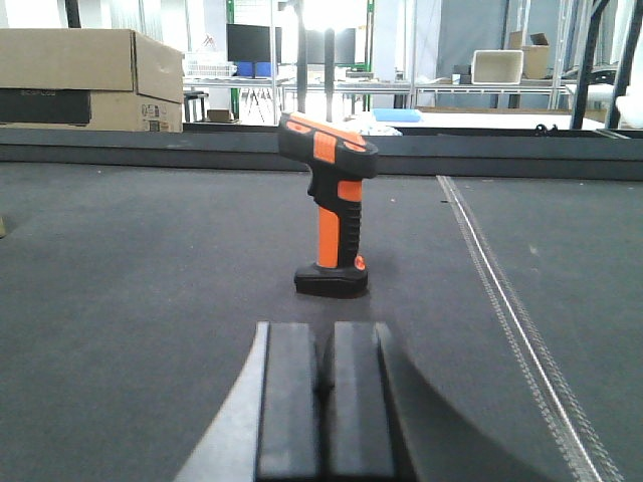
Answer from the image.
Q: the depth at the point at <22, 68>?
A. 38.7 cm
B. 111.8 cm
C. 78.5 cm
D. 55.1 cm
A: B. 111.8 cm
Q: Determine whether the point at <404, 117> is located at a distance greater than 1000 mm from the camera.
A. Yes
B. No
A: A. Yes
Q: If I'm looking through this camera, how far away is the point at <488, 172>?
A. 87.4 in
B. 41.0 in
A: B. 41.0 in
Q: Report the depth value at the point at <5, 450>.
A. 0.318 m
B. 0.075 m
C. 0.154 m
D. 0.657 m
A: A. 0.318 m
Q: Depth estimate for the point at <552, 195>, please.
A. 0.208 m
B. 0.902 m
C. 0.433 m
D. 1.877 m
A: B. 0.902 m
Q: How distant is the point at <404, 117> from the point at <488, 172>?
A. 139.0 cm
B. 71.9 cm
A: A. 139.0 cm
